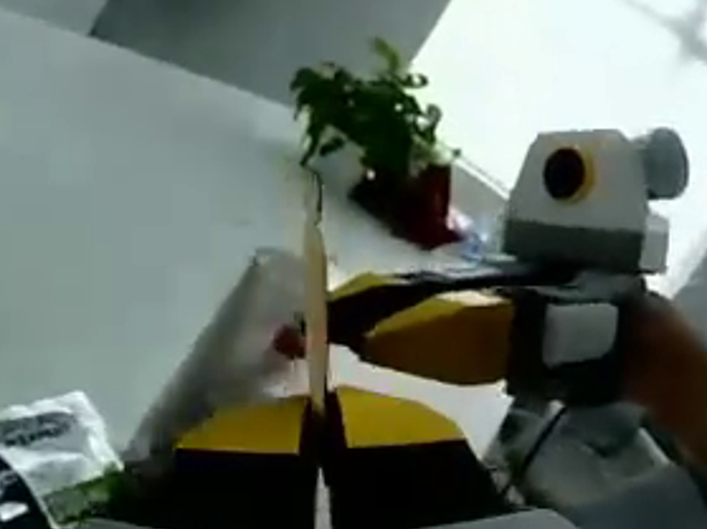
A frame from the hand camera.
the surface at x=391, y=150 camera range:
45in.
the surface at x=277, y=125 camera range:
60in.
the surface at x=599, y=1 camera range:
88in.
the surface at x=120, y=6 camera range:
129in.
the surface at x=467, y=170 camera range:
101in.
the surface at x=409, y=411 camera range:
4in.
